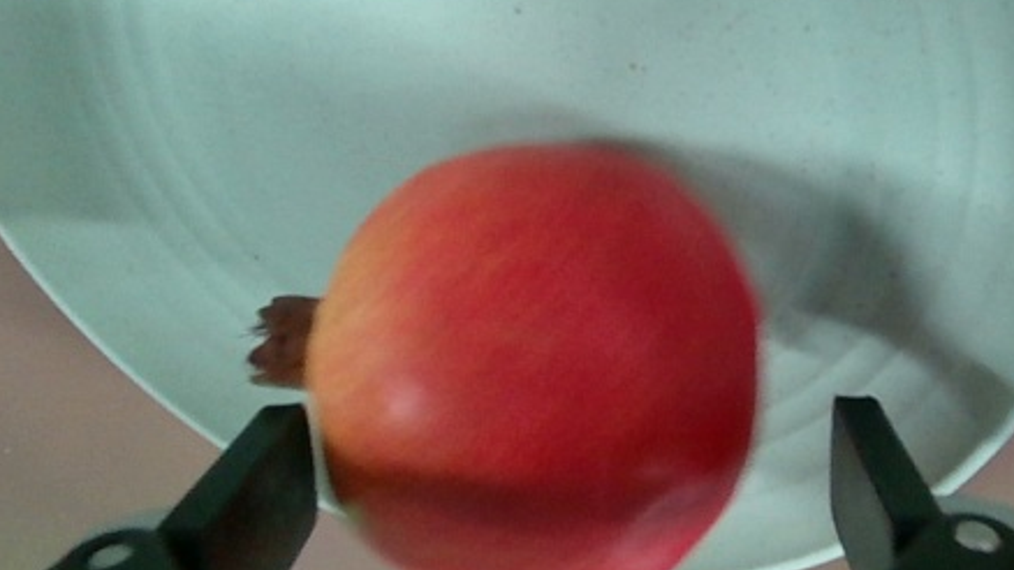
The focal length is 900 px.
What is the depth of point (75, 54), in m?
0.182
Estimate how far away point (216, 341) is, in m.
0.215
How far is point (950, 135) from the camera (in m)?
0.135
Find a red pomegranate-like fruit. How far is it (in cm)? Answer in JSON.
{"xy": [538, 371], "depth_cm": 12.3}
